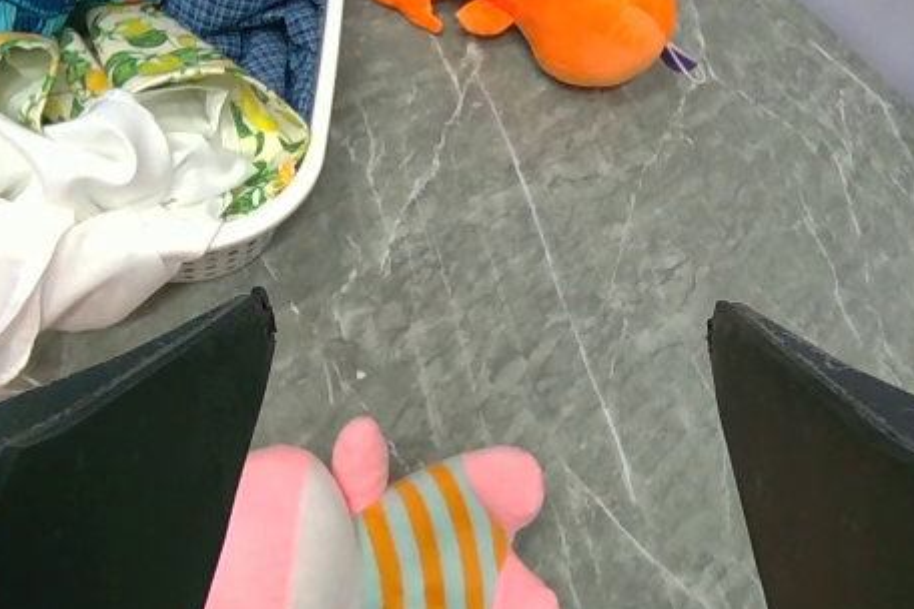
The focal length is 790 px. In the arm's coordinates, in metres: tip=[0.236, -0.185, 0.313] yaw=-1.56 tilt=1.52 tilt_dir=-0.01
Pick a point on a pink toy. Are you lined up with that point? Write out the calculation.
Pink toy: pixel (351, 573)
Going straight down, the gripper lands at: (352, 573)
Gap right in the picture ≈ 0.000 m
Gap up in the picture ≈ 0.001 m
Picture right, in the arm's axes = (cos(yaw), sin(yaw)) = (cos(-1.56), sin(-1.56)) = (0.011, -1.000)
Picture up, in the arm's axes = (-sin(yaw), cos(yaw)) = (1.000, 0.011)
Move = gap right * picture right + gap up * picture up = 0.000 * (0.011, -1.000) + 0.001 * (1.000, 0.011) = (0.001, 0.000) m
New position = tip + move = (0.236, -0.185) + (0.001, 0.000) = (0.237, -0.185) m
Distance to move = sqrt(0.001^2 + 0.000^2) = 0.001 m
Lined up (within 0.02 m)? 0.001 < 0.02, so yes
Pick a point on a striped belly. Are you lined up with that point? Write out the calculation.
Striped belly: pixel (431, 547)
Going straight down, the gripper lands at: (352, 573)
Gap right in the picture ≈ 0.034 m
Gap up in the picture ≈ 0.015 m
Picture right, in the arm's axes = (cos(yaw), sin(yaw)) = (cos(-1.56), sin(-1.56)) = (0.011, -1.000)
Picture up, in the arm's axes = (-sin(yaw), cos(yaw)) = (1.000, 0.011)
Move = gap right * picture right + gap up * picture up = 0.034 * (0.011, -1.000) + 0.015 * (1.000, 0.011) = (0.015, -0.034) m
New position = tip + move = (0.236, -0.185) + (0.015, -0.034) = (0.251, -0.219) m
Distance to move = sqrt(0.015^2 + (-0.034)^2) = 0.037 m
Lined up (within 0.02 m)? 0.037 >= 0.02, so no
